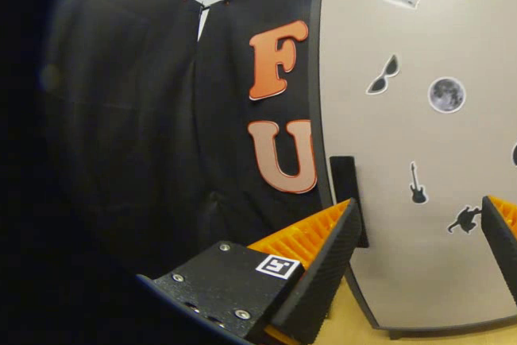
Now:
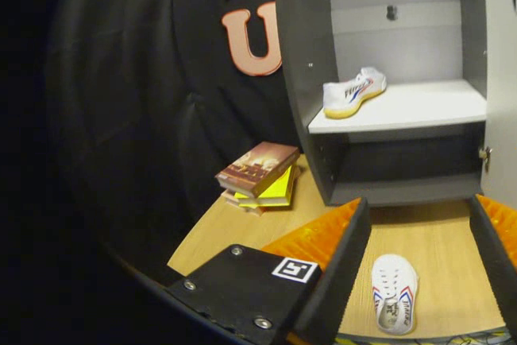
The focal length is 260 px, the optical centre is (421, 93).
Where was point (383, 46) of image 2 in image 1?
hidden
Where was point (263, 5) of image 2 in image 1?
[293, 122]
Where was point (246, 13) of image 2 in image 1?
[274, 126]
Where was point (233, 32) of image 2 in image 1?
[260, 143]
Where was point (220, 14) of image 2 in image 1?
[246, 120]
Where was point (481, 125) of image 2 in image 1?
out of view
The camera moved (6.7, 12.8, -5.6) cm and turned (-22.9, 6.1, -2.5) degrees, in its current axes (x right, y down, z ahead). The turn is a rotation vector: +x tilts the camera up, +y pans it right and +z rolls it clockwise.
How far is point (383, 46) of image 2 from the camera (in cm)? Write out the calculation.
Same point in image 1: hidden, so can't triangulate
Estimated depth ≈ 66.4 cm
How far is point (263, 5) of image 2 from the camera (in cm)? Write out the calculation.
Same point in image 1: (293, 122)
Lens distortion: too large to triangulate
Estimated depth ≈ 81.0 cm
